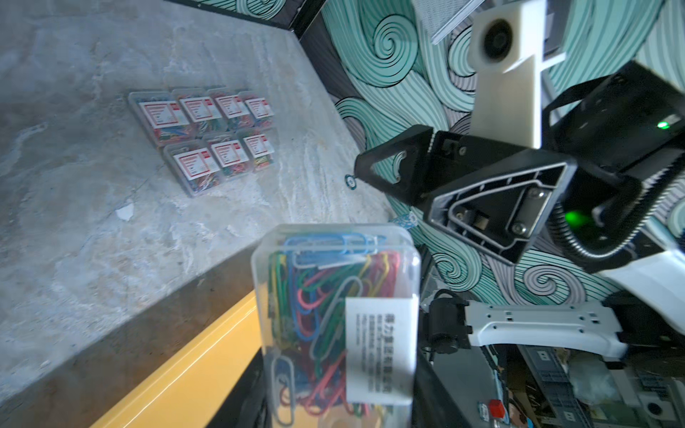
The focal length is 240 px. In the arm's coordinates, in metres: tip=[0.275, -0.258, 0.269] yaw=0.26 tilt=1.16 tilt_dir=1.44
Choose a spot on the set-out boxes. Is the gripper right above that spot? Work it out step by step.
Set-out boxes: pixel (229, 155)
Where the gripper would land: (185, 366)
Gap right in the picture ≈ -0.020 m (measured parallel to the ground, though from here the point appears right of the landing spot)
Gap up in the picture ≈ 0.263 m
Picture right, in the arm's axes = (cos(yaw), sin(yaw)) = (cos(0.26), sin(0.26)) = (0.966, 0.257)
Picture up, in the arm's axes = (-sin(yaw), cos(yaw)) = (-0.257, 0.966)
Move = gap right × picture right + gap up × picture up = -0.020 × (0.966, 0.257) + 0.263 × (-0.257, 0.966) = (-0.087, 0.249) m
Target = tip + move = (0.275, -0.258) + (-0.087, 0.249) = (0.188, -0.009) m
Distance to move = √((-0.087)² + 0.249²) = 0.264 m
Lined up (within 0.02 m)? 0.264 ≥ 0.02, so no
